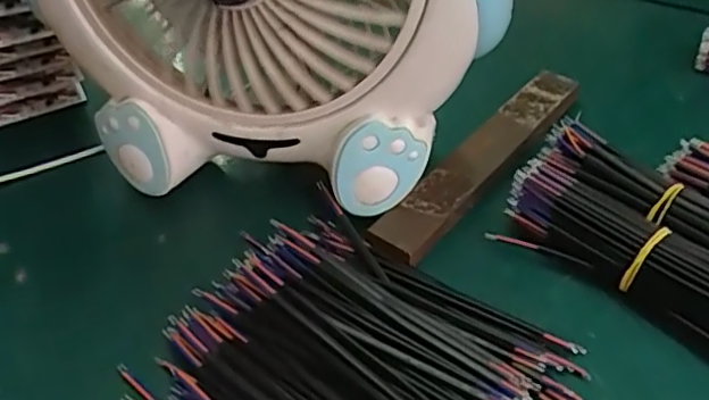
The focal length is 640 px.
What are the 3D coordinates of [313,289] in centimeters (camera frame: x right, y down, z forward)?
(-2.0, 4.3, 31.1)

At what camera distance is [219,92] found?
0.363 m

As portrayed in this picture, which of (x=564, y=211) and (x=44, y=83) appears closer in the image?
(x=564, y=211)

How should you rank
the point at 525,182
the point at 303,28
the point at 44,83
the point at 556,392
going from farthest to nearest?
the point at 44,83, the point at 525,182, the point at 303,28, the point at 556,392

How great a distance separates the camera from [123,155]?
37.1 centimetres

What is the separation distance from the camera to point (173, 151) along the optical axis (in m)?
0.378

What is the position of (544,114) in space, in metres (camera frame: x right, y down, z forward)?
(0.125, -0.056, 0.422)

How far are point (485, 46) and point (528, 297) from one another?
0.421 feet

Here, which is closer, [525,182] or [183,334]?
[183,334]

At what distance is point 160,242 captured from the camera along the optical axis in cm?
36.4

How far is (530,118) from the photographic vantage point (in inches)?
16.37

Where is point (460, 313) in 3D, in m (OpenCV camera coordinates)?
(0.052, 0.055, 0.315)

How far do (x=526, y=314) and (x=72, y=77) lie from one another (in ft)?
1.182

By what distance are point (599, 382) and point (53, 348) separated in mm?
259

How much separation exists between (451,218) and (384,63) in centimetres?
9.5

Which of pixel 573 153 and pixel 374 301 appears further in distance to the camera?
pixel 573 153

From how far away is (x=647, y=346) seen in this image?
30.9cm

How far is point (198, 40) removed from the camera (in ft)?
1.072

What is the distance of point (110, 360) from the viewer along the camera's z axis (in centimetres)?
30.5

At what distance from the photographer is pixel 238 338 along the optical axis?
30.2 cm

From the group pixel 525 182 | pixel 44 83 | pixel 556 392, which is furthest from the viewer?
pixel 44 83

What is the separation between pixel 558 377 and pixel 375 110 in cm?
15.6

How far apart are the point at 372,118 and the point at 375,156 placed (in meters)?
0.020
